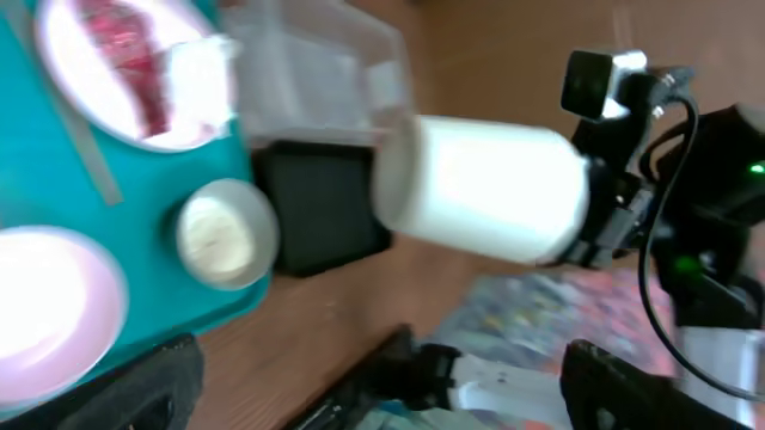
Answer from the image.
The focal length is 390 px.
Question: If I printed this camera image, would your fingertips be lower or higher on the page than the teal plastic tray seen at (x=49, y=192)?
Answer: In the camera image, the fingertips appear lower than the teal plastic tray seen at (x=49, y=192).

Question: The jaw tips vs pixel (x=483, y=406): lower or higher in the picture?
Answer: The jaw tips are higher in the picture.

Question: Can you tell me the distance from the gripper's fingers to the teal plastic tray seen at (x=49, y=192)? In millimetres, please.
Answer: Around 369 mm to the teal plastic tray seen at (x=49, y=192).

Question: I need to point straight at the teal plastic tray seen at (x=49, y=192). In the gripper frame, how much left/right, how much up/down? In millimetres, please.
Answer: The alignment correction needed for the teal plastic tray seen at (x=49, y=192) in the gripper's own frame is 283 mm left and 53 mm down.

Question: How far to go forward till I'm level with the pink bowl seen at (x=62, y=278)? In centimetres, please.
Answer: It's 18.5 cm.

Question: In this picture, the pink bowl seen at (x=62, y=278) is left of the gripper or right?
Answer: Easy: left.

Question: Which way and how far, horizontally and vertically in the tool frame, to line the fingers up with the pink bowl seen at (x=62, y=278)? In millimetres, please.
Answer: The in-plane displacement from the gripper axis to the pink bowl seen at (x=62, y=278) amounts to 259 mm left and 110 mm down.

